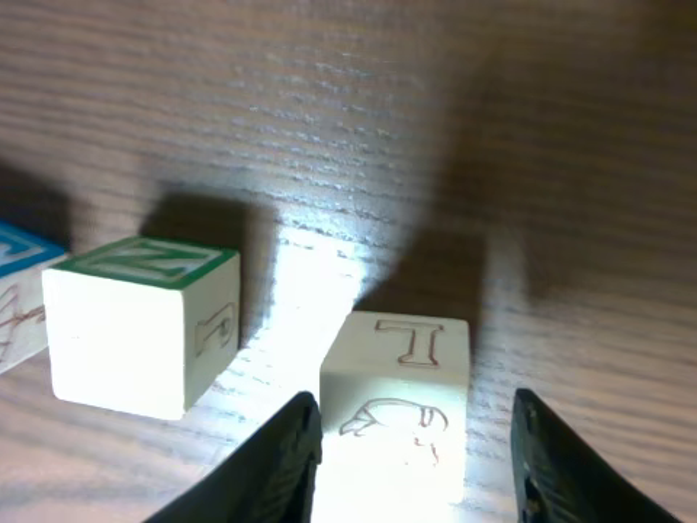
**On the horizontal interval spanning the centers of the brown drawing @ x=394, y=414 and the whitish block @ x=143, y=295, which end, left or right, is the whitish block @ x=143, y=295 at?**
Left

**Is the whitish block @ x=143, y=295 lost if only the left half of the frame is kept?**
No

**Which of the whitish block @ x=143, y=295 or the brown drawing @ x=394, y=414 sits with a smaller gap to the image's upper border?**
The whitish block

